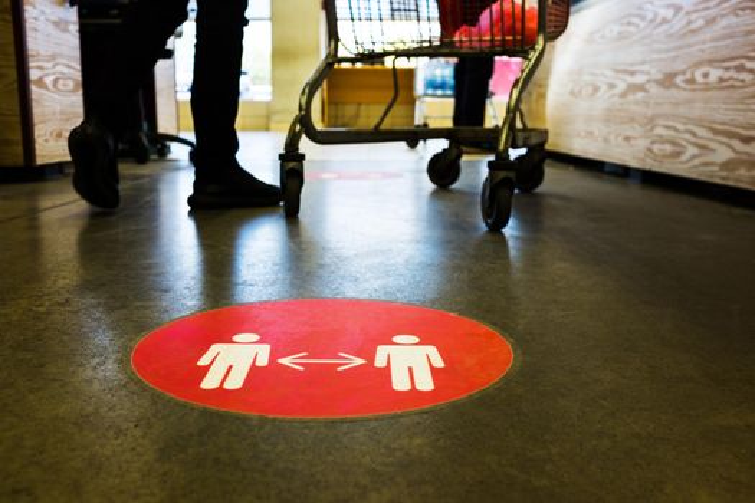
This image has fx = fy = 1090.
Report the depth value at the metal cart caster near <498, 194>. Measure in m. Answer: 2.28 metres
